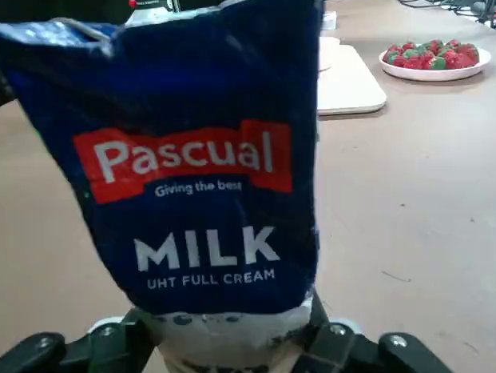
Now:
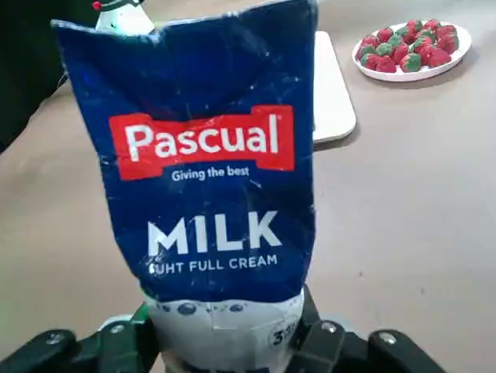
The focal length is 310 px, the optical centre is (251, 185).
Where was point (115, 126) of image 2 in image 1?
moved
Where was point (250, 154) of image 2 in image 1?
moved
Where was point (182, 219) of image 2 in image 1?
moved
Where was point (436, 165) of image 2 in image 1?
[469, 134]
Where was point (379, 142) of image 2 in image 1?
[410, 116]
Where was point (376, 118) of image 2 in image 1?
[404, 101]
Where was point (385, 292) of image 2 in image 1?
[431, 220]
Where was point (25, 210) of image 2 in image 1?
[27, 144]
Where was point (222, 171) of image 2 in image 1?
moved
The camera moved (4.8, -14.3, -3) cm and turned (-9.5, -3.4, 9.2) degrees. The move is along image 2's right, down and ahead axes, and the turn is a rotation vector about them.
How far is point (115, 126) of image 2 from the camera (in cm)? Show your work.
Same point in image 1: it moved, so can't triangulate
Estimated depth ≈ 8.1 cm
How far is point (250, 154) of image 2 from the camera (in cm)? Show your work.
Same point in image 1: it moved, so can't triangulate
Estimated depth ≈ 8.5 cm
